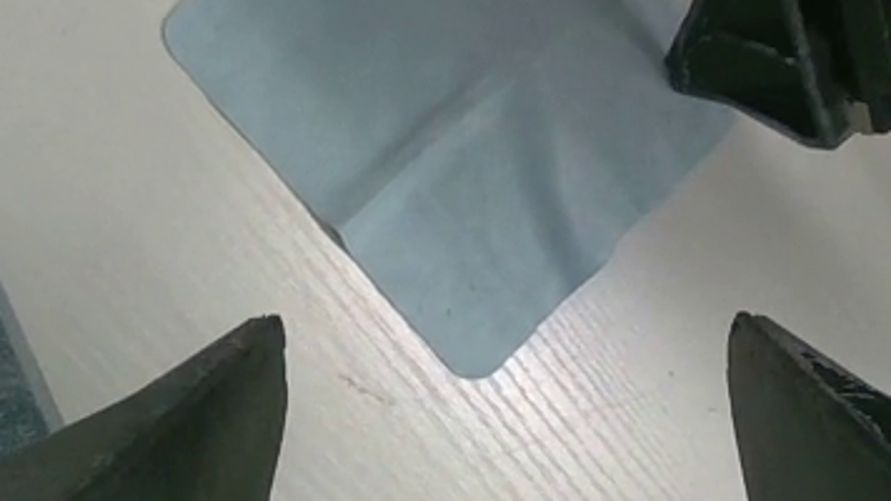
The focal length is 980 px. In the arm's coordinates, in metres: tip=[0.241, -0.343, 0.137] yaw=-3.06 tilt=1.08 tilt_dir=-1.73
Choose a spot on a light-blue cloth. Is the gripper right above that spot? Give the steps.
Light-blue cloth: pixel (436, 48)
Where the gripper would land: (321, 355)
Gap right in the picture ≈ 0.030 m
Gap up in the picture ≈ 0.088 m
Picture right, in the arm's axes = (cos(yaw), sin(yaw)) = (cos(-3.06), sin(-3.06)) = (-0.997, -0.082)
Picture up, in the arm's axes = (-sin(yaw), cos(yaw)) = (0.082, -0.997)
Move = gap right × picture right + gap up × picture up = 0.030 × (-0.997, -0.082) + 0.088 × (0.082, -0.997) = (-0.023, -0.090) m
Target = tip + move = (0.241, -0.343) + (-0.023, -0.090) = (0.218, -0.433) m
Length of the move = √((-0.023)² + (-0.090)²) = 0.093 m
Lined up (within 0.02 m)? 0.093 ≥ 0.02, so no
